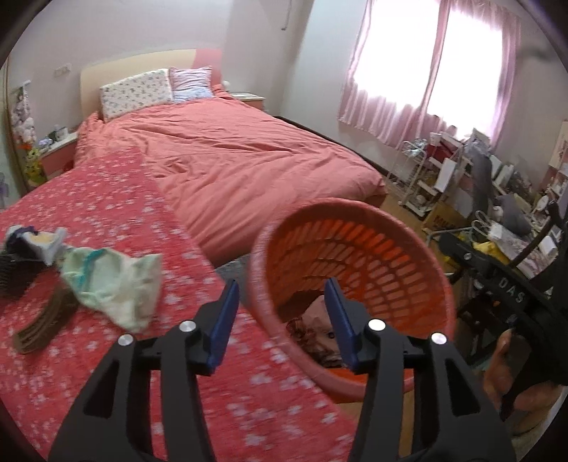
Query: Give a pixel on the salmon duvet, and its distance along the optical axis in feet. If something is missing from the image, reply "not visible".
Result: [248, 152], 3.1 feet
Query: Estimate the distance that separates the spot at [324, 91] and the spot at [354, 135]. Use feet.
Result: 2.3 feet
